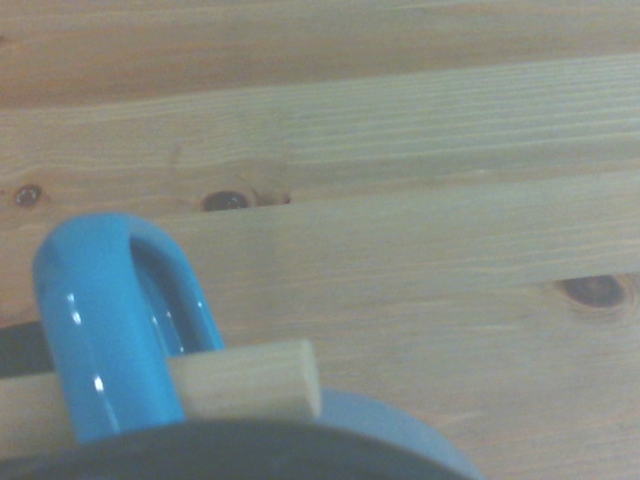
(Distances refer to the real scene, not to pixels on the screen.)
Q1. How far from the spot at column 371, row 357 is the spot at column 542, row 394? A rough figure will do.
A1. It comes to 0.07 m.

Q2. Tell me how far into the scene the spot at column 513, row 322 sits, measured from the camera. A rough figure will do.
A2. 0.34 m from the camera.

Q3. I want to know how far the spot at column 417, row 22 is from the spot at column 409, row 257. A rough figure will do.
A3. They're about 0.12 m apart.

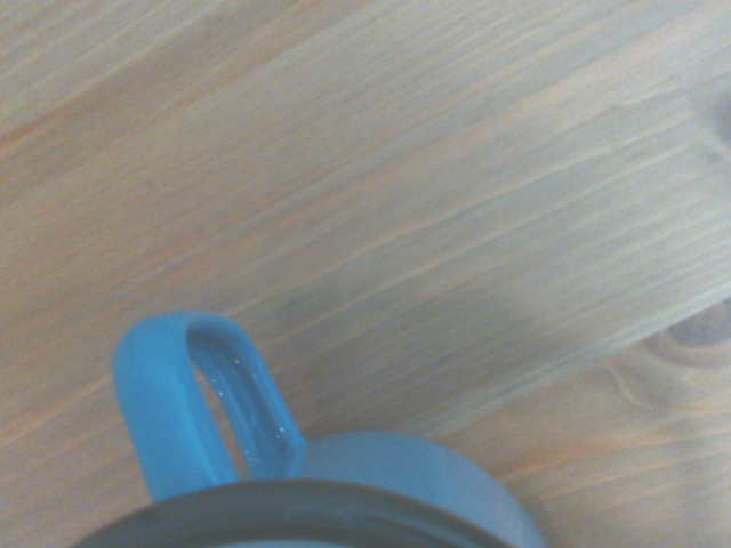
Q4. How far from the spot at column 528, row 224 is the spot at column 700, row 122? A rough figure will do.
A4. It comes to 0.04 m.

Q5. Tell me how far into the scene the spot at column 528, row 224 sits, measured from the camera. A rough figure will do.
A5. 0.15 m from the camera.

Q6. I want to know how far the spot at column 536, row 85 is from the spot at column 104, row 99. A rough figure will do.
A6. They're about 0.10 m apart.

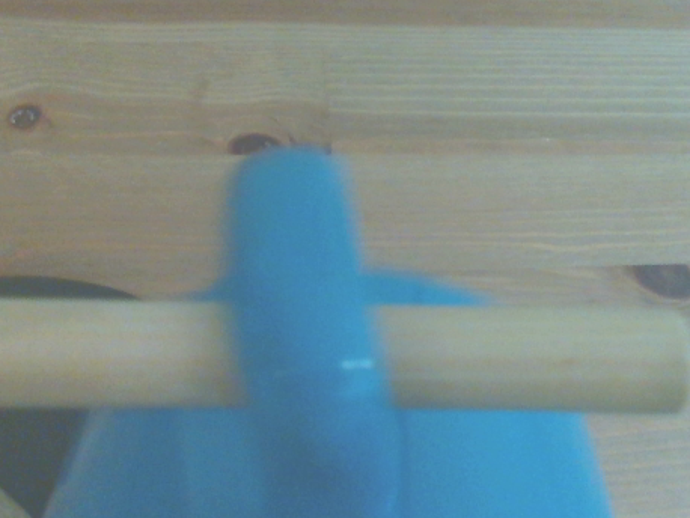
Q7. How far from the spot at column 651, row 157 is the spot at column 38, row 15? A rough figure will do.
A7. It comes to 0.24 m.

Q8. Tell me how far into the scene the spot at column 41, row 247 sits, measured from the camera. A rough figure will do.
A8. 0.31 m from the camera.

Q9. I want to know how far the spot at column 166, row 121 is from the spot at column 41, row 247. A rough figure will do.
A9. They're about 0.06 m apart.

